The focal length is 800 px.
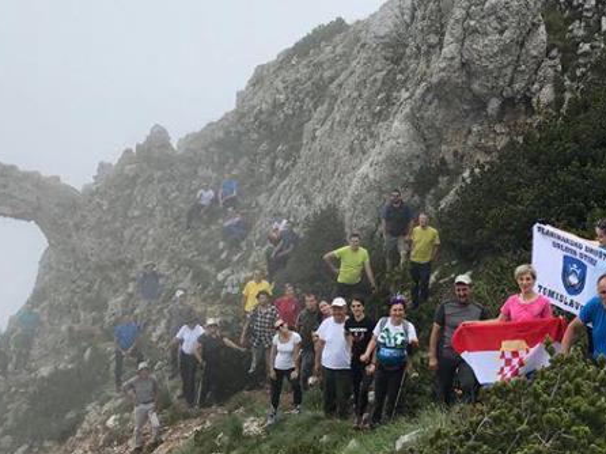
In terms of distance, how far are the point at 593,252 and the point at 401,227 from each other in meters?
7.82

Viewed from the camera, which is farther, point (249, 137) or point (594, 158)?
point (249, 137)

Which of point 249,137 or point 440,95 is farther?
point 249,137

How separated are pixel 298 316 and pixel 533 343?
8.89 m

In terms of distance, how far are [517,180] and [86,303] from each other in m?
21.7

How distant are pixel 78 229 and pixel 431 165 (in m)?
21.0

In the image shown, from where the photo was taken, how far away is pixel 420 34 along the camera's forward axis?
2180 centimetres

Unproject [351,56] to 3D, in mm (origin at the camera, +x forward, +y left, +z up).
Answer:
(30410, -1849, 6509)

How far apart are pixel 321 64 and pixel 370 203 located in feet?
44.0

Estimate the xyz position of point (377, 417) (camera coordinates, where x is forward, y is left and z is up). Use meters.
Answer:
(10.33, -0.96, -2.42)

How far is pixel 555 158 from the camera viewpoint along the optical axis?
47.7 feet

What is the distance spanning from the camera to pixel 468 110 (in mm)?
18384

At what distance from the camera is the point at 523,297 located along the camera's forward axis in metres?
8.13

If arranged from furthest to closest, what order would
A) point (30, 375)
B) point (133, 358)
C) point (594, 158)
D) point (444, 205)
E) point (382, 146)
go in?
1. point (30, 375)
2. point (133, 358)
3. point (382, 146)
4. point (444, 205)
5. point (594, 158)

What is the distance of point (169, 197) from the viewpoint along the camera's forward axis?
34.3 metres

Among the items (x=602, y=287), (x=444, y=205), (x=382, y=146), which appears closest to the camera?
(x=602, y=287)

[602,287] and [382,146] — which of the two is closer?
[602,287]

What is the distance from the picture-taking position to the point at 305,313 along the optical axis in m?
15.6

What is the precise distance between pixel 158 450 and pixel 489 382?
368 inches

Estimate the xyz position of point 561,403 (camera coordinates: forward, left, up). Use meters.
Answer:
(5.72, -1.89, -1.29)

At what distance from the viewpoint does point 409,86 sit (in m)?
21.7

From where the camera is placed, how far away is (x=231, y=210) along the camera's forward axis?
29.9 metres

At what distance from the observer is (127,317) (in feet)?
96.2
